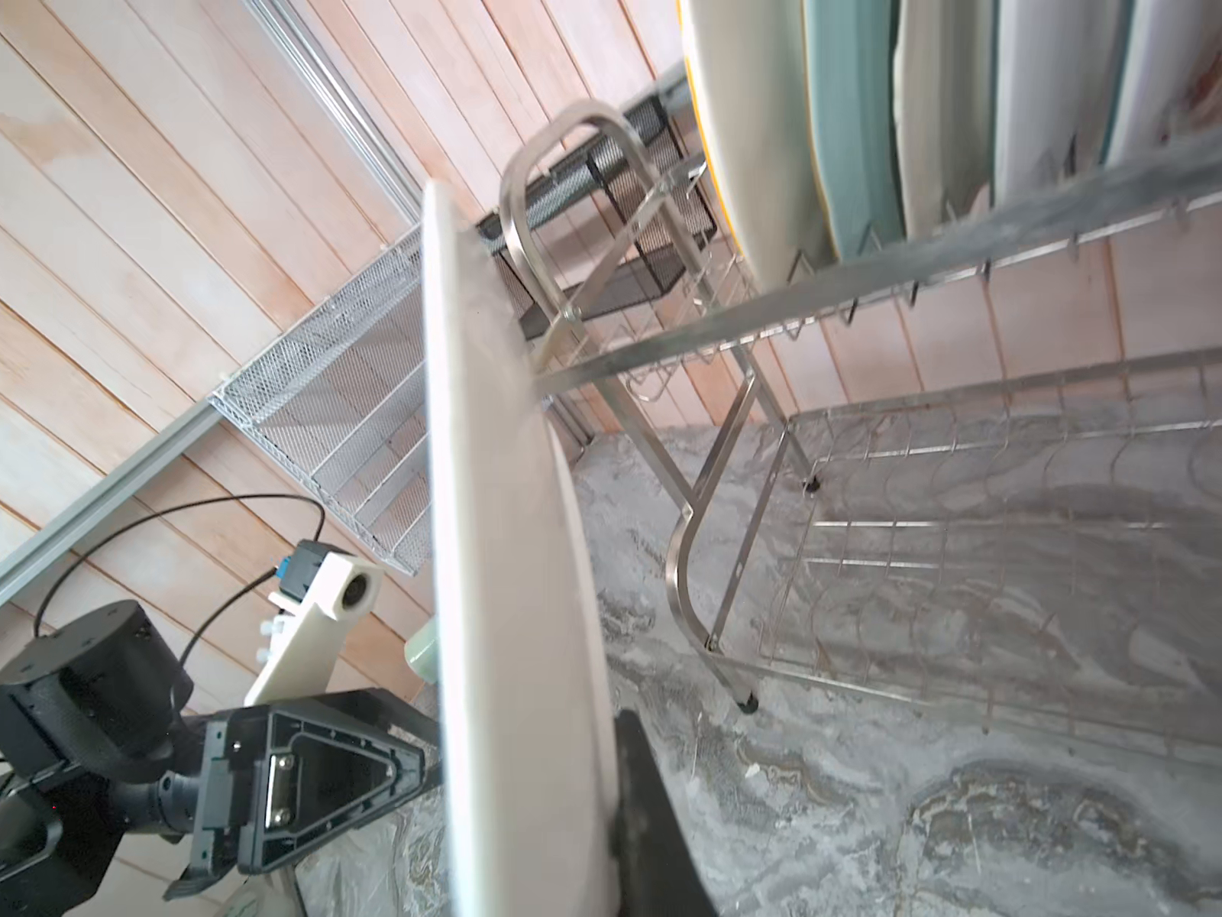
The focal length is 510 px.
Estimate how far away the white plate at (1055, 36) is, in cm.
12.3
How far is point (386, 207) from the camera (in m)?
0.763
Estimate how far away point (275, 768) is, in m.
0.242
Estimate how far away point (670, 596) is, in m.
0.380
